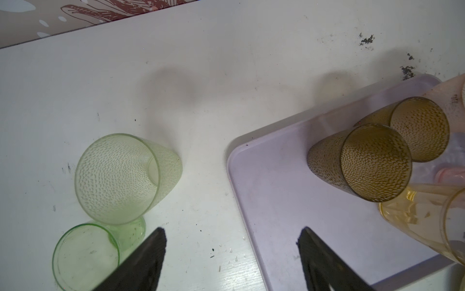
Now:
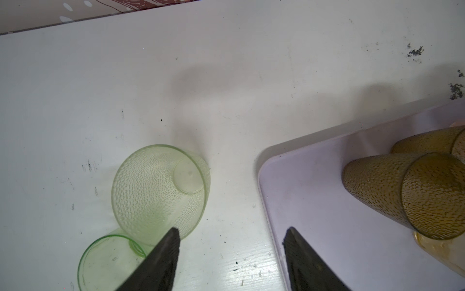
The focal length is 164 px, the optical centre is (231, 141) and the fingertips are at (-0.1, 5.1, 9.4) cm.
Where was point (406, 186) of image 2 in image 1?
[345, 157]
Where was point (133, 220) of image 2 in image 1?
[98, 205]
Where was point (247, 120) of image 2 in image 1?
[215, 114]
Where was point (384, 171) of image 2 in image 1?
[330, 146]
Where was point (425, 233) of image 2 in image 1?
[367, 198]
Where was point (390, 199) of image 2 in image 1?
[334, 170]
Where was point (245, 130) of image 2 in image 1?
[214, 123]
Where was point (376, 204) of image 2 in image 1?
[328, 178]
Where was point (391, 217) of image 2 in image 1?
[341, 188]
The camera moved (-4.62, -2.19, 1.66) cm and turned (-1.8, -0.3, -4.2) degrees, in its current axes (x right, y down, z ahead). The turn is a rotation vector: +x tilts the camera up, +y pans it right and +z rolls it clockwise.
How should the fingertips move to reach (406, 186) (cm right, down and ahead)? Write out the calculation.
Match in image 1: (345, 157)
Lens distortion: small
Without the rotation = (345, 157) rotated by (1.8, 0.3, 4.2) degrees = (345, 160)
Parallax in x = 345 - 406 = -61 px
Pixels from centre = 345 - 231 = 114 px
Depth = (focal length * move right - pixels from centre * move ahead) / parallax = (164 * (-4.62) - 114 * 1.66) / (-61) = (-757.68 - 189.24) / (-61) = -946.92 / (-61) = 15.5 cm
Right of the camera ~ 16.5 cm
Down from the camera ~ 4.0 cm
From the fingertips = (right, down, depth) - fingertips = (16.5, 4.0, 15.5) - (-0.1, 5.1, 9.4) = (16.6, -1.1, 6.1) cm
If I closed now, would that point be between the fingertips? no
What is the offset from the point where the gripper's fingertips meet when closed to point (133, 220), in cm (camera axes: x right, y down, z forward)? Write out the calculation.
Match in image 1: (98, 205)
Lens distortion: small
Without the rotation = (98, 205) rotated by (1.8, 0.3, 4.2) degrees = (97, 189)
Parallax in x = 97 - 133 = -36 px
Pixels from centre = 97 - 231 = -134 px
Depth = (focal length * move right - pixels from centre * move ahead) / parallax = (164 * (-4.62) - (-134) * 1.66) / (-36) = (-757.68 - (-222.44)) / (-36) = -535.24 / (-36) = 14.9 cm
Right of the camera ~ -9.0 cm
Down from the camera ~ 6.7 cm
From the fingertips = (right, down, depth) - fingertips = (-9.0, 6.7, 14.9) - (-0.1, 5.1, 9.4) = (-8.9, 1.6, 5.5) cm
If I closed now, would that point be between the fingertips? no
